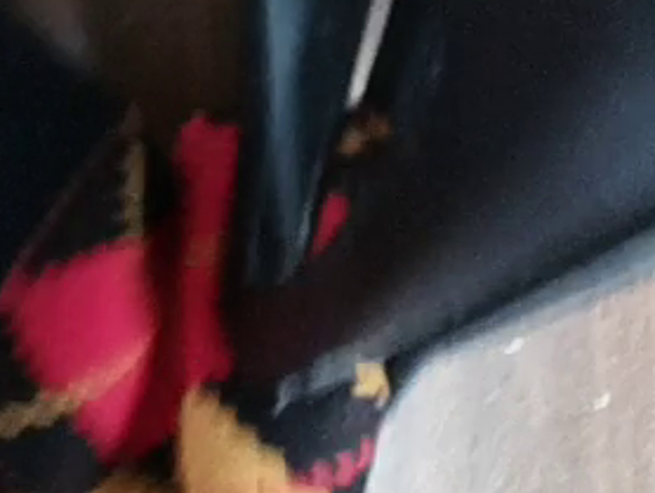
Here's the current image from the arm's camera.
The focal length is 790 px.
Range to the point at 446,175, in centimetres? About 6.3 centimetres
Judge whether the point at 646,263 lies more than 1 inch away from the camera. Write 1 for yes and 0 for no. 1
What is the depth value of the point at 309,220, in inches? About 3.8 inches
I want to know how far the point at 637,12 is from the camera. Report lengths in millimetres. About 44 millimetres
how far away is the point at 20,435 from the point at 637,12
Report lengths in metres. About 0.087 metres
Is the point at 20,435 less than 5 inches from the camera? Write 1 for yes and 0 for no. 1
